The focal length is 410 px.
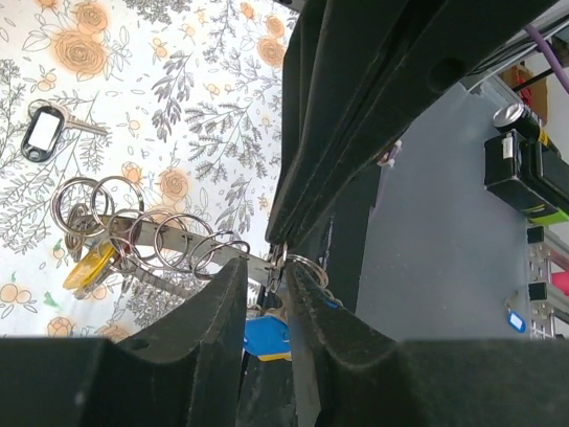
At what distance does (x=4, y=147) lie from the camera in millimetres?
303

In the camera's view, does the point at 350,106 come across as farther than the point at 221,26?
No

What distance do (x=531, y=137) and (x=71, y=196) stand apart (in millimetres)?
759

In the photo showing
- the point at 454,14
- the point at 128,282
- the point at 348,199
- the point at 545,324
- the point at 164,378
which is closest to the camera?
the point at 164,378

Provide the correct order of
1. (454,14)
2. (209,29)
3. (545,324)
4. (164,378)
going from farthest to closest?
(545,324) > (209,29) > (454,14) > (164,378)

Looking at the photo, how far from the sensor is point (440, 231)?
599 mm

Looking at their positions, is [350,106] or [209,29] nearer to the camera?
[350,106]

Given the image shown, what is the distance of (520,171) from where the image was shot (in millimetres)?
678

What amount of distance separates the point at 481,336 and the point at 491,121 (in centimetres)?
40.5

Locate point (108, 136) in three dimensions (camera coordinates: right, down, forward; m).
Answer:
(-0.154, -0.067, 0.351)

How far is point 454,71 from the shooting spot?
0.107 metres

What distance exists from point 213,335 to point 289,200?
6.5cm

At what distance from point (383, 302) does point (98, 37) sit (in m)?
0.414

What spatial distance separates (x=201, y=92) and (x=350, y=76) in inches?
13.28

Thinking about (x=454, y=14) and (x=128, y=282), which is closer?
(x=454, y=14)

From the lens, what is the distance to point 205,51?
1.432 feet

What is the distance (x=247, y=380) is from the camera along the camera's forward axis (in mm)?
369

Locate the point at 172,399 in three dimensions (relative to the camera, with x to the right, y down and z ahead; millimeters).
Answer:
(-14, 23, 49)

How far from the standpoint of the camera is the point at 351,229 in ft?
1.616

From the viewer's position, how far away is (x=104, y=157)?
34.5 centimetres

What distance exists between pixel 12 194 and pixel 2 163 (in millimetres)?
24

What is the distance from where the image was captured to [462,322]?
0.575m

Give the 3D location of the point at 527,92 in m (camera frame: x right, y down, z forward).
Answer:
(1.448, -0.718, 2.487)
